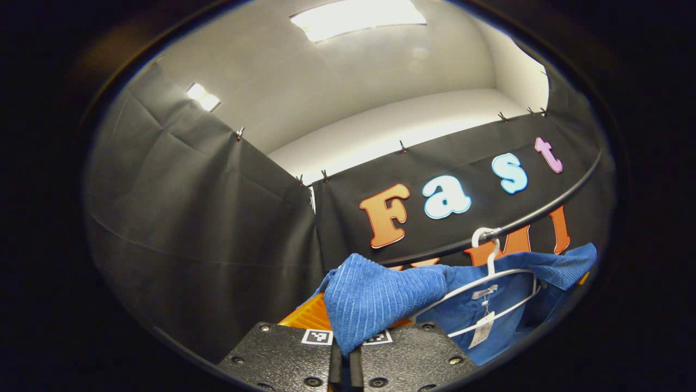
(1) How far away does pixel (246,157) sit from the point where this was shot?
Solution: roughly 67.6 cm
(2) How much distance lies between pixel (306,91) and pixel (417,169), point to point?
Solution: roughly 158.4 cm
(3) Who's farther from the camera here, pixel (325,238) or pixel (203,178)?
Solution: pixel (325,238)
